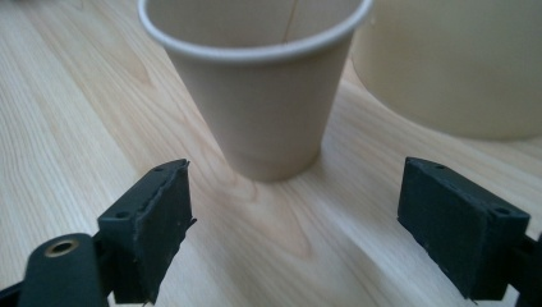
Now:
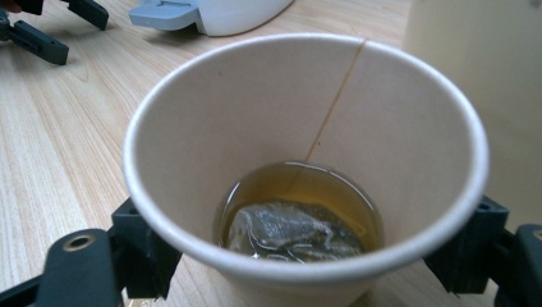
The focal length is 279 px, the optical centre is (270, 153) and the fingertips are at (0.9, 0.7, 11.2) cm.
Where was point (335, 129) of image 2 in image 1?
[298, 26]
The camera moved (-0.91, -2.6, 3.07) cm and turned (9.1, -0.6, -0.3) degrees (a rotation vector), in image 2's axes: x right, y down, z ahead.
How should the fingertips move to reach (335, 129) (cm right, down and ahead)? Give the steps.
Match in image 1: (298, 26)
Lens distortion: small
With the camera's turn undone = (298, 26) rotated by (-9.1, 0.6, 0.3) degrees = (300, 76)
Parallax in y = 76 − 129 = -53 px
Pixels from centre = 76 − 153 = -77 px
Depth = (focal length × move down − pixels from centre × move ahead) / parallax = (279 × (-2.6) − (-77) × 3.07) / (-53) = (-725.4 − (-236.39)) / (-53) = -489.01 / (-53) = 9.2 cm
Right of the camera = (x − centre x) × depth / focal length = (335 − 270) × 9.2 / 279 = 2.1 cm
Down from the camera = (y − centre y) × depth / focal length = (129 − 153) × 9.2 / 279 = -0.8 cm
From the fingertips = (right, down, depth) − fingertips = (2.1, -0.8, 9.2) − (0.9, 0.7, 11.2) = (1.2, -1.5, -2.0) cm
Between the fingers? no
